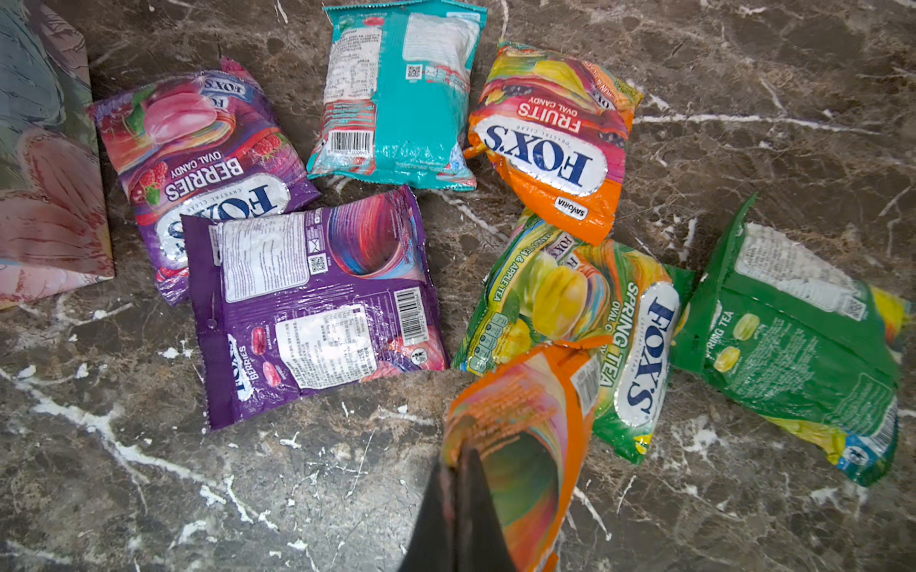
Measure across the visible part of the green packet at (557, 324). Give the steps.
True size ~ 13.8 cm
Edge pixels: (482, 295), (668, 369)
Size in the image = sqrt((668 - 482)**2 + (369 - 295)**2) = 200 px
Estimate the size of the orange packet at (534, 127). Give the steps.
True size ~ 11.1 cm
Edge pixels: (480, 104), (624, 167)
Size in the image = sqrt((624 - 480)**2 + (167 - 104)**2) = 157 px
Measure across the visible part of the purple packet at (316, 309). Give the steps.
True size ~ 11.5 cm
Edge pixels: (301, 212), (328, 387)
Size in the image = sqrt((328 - 301)**2 + (387 - 212)**2) = 177 px
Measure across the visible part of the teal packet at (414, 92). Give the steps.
True size ~ 11.2 cm
Edge pixels: (325, 87), (468, 96)
Size in the image = sqrt((468 - 325)**2 + (96 - 87)**2) = 143 px
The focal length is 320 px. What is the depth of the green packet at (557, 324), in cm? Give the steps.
Depth = focal length * true size / size in the image = 320 * 13.8 / 200 = 22.1 cm
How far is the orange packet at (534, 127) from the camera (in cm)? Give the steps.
Depth = focal length * true size / size in the image = 320 * 11.1 / 157 = 22.6 cm
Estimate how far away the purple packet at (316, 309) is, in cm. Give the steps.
Depth = focal length * true size / size in the image = 320 * 11.5 / 177 = 20.8 cm
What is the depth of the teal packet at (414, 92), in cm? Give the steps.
Depth = focal length * true size / size in the image = 320 * 11.2 / 143 = 25.1 cm
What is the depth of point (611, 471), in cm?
23.0
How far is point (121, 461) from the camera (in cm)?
22.5
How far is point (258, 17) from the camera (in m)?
0.30
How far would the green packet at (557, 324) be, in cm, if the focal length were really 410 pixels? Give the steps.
Depth = focal length * true size / size in the image = 410 * 13.8 / 200 = 28.3 cm
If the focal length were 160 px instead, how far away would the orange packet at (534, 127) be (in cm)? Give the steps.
Depth = focal length * true size / size in the image = 160 * 11.1 / 157 = 11.3 cm
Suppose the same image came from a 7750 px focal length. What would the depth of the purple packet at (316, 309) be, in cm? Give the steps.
Depth = focal length * true size / size in the image = 7750 * 11.5 / 177 = 503.5 cm
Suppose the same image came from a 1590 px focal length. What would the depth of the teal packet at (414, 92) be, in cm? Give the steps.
Depth = focal length * true size / size in the image = 1590 * 11.2 / 143 = 124.5 cm
